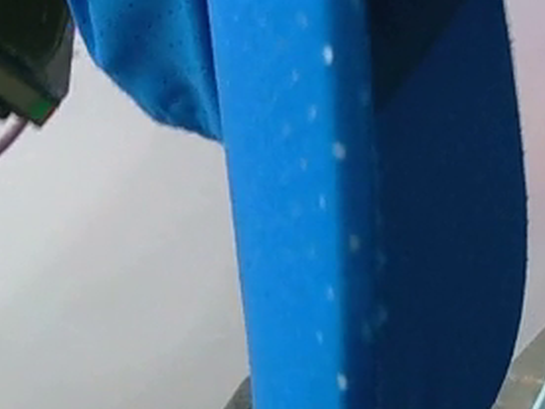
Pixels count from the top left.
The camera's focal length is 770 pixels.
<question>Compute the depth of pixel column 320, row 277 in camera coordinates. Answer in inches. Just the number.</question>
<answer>2.9</answer>
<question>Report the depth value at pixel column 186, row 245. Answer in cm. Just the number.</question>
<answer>73.9</answer>
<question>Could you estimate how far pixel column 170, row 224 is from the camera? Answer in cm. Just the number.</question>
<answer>73.6</answer>
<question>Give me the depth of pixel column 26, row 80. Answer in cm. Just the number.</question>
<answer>20.1</answer>
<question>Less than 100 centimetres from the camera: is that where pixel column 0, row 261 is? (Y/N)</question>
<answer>Y</answer>
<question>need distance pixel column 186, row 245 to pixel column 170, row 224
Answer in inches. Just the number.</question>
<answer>1.0</answer>
